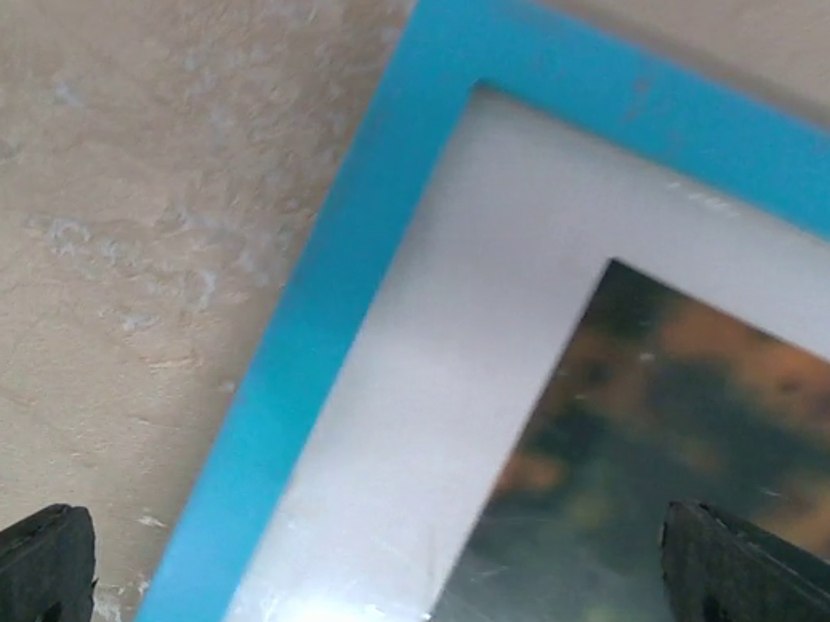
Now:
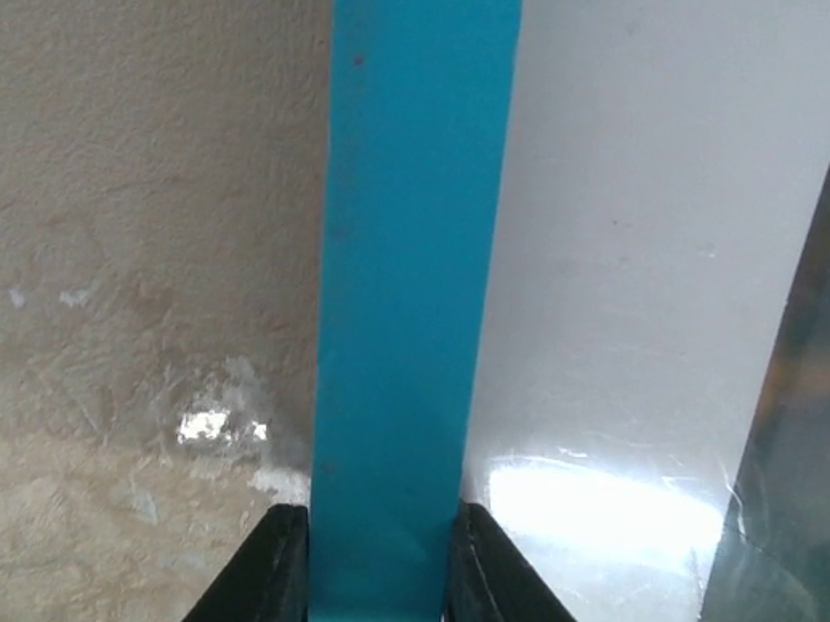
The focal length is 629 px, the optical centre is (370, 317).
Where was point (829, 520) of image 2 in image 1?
out of view
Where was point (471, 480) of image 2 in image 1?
out of view
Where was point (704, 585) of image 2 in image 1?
out of view
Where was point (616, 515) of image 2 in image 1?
out of view
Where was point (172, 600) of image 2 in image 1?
out of view
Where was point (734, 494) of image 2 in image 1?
out of view
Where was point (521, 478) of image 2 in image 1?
out of view
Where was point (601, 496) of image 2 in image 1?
out of view
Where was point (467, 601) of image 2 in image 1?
on the gripper
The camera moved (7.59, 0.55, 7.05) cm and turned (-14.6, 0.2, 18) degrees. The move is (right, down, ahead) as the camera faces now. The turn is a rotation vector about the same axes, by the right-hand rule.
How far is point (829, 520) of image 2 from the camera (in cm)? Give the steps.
Same point in image 1: out of view, so can't triangulate
Depth ≈ 11.1 cm
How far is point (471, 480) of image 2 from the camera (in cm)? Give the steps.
Same point in image 1: out of view, so can't triangulate
Depth ≈ 10.9 cm
